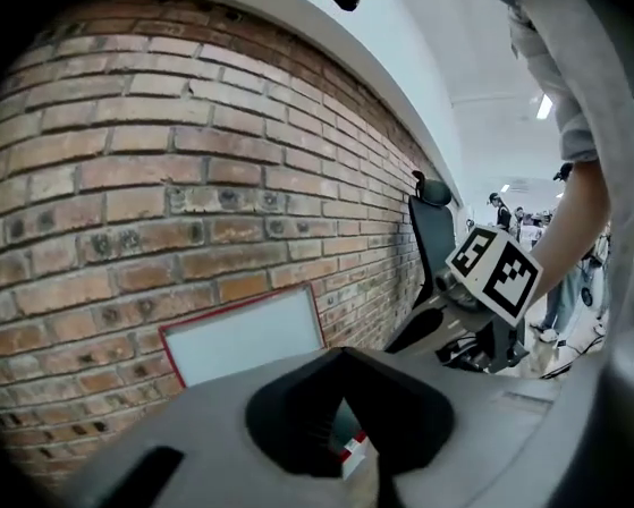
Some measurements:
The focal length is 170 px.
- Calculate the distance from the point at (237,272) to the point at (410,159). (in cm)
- Approx. 112.3 cm.
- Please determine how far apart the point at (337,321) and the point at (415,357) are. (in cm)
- Approx. 48.0 cm.
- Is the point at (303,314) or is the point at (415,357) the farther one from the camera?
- The point at (303,314).
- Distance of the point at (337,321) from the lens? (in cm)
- Approx. 59.5 cm.
